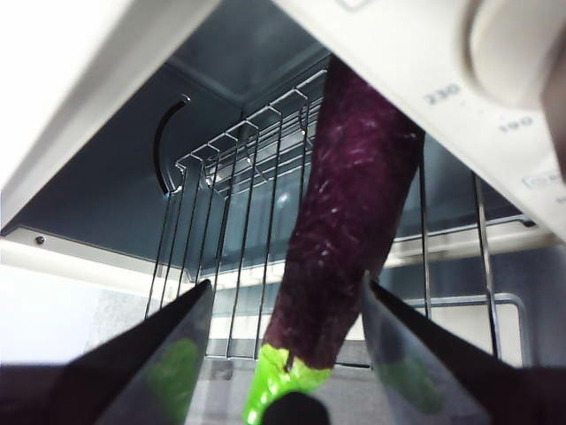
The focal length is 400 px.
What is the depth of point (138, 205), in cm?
32.1
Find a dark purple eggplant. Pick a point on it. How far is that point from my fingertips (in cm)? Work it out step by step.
Where the fingertips would meet: pixel (289, 288), depth ≈ 13.4 cm
Dark purple eggplant: pixel (354, 213), depth ≈ 13.0 cm
Forward = object depth - fingertip depth = 13.0 - 13.4 = -0.4 cm
Right of the fingertips ≈ 2.1 cm
Down from the fingertips ≈ -2.5 cm
Distance = sqrt(forward^2 + right^2 + down^2) = sqrt((-0.4)^2 + 2.1^2 + (-2.5)^2) = 3.3 cm
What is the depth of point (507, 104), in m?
0.070
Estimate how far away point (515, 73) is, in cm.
6.4
